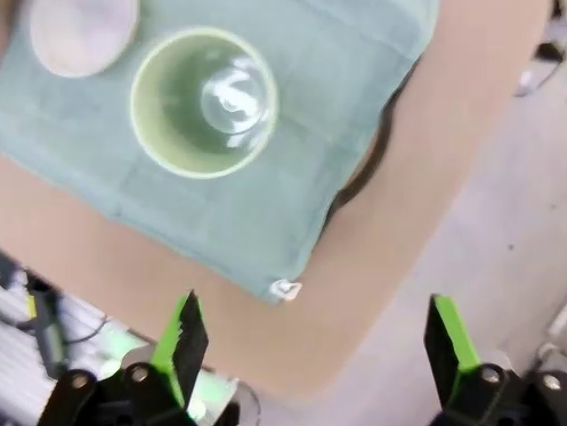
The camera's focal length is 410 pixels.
sensor-to-point (331, 391) distance: 1.530 meters
camera depth of point (558, 233): 1.340 meters
front-most of point (520, 366), point (225, 98): Point (225, 98)
camera range to point (505, 86): 0.385 meters
dist point (520, 366) to point (505, 86): 1.593 meters
point (24, 37) distance from viewpoint: 0.352 meters
camera-to-point (464, 56) distance: 0.378 meters
